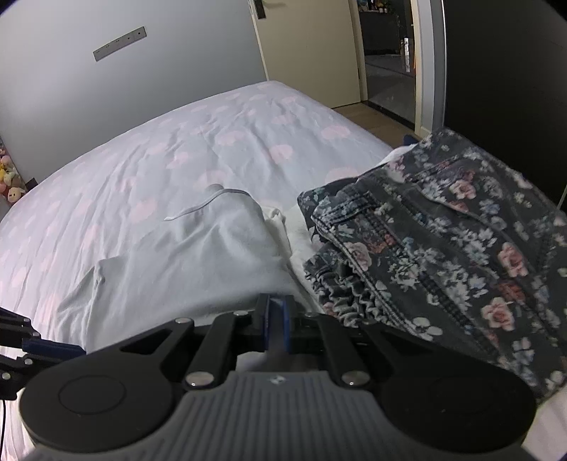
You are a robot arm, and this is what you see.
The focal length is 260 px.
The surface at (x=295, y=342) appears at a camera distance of 8.5 centimeters.
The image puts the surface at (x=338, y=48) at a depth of 154.2 centimeters.
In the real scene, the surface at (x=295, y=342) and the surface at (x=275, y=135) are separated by 59.2 centimeters, point to point.
